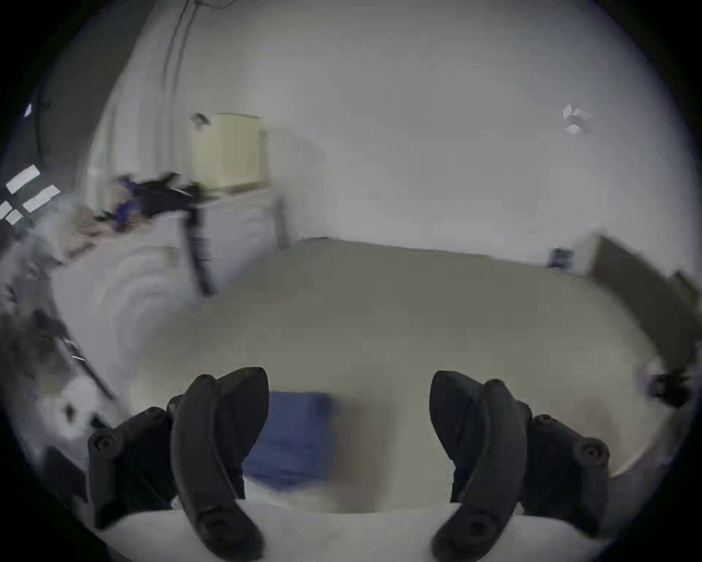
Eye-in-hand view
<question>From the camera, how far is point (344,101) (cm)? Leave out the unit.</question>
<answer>90.2</answer>
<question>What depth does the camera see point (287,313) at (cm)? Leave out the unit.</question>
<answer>59.9</answer>
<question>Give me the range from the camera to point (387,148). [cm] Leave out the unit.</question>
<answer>98.4</answer>
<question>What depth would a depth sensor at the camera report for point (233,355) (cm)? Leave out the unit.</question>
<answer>43.9</answer>
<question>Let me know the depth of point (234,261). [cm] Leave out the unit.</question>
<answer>95.4</answer>
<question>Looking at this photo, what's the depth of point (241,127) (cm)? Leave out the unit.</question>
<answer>89.7</answer>
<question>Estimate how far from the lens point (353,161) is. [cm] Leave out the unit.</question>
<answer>106.8</answer>
